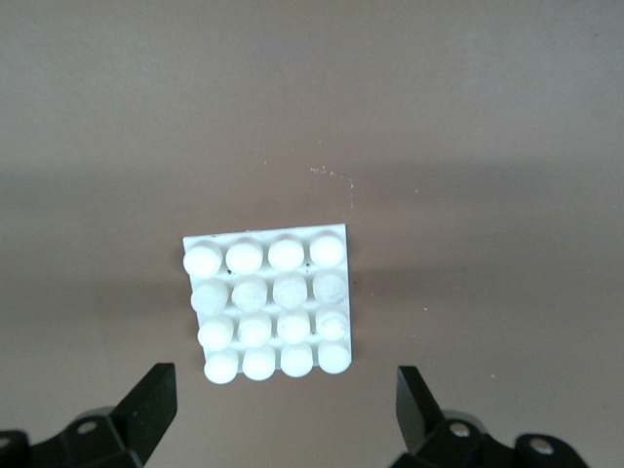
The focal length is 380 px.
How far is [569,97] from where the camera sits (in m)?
0.28

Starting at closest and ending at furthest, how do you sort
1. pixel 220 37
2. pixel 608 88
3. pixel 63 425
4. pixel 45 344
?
1. pixel 220 37
2. pixel 608 88
3. pixel 45 344
4. pixel 63 425

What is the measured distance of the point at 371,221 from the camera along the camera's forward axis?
0.30 metres

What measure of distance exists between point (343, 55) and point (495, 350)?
0.934ft

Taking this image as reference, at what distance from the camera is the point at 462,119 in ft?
0.92

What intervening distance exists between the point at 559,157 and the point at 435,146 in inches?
3.94

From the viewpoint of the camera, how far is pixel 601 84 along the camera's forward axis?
27.7cm

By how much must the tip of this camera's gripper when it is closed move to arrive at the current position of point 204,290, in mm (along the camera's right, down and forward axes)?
(-74, -18, 125)

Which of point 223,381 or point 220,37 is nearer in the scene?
point 220,37

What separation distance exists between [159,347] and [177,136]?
0.18m

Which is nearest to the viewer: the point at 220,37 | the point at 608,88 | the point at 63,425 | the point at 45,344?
the point at 220,37

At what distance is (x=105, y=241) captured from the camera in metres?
0.29

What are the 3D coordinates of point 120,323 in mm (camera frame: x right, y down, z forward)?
(-164, 74, 316)

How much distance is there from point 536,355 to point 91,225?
1.314 feet

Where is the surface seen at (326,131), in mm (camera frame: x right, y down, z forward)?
(9, -77, 277)

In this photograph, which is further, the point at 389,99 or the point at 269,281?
the point at 269,281

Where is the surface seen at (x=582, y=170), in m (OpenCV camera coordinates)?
(0.212, -0.052, 0.296)

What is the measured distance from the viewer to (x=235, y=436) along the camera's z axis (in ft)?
1.17

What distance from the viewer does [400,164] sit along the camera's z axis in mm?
288

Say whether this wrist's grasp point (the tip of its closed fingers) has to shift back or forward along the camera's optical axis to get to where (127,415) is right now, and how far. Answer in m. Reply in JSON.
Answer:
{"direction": "back", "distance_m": 0.051}

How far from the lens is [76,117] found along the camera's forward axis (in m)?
0.27

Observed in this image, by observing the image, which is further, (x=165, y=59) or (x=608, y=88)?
(x=608, y=88)

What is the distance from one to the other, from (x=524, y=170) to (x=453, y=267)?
0.09 metres

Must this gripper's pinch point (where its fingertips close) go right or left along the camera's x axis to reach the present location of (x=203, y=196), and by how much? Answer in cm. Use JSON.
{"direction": "left", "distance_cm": 7.4}

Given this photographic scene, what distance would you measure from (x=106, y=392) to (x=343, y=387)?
0.701ft

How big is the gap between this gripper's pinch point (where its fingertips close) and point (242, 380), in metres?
0.20

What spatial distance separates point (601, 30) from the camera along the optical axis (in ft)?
0.87
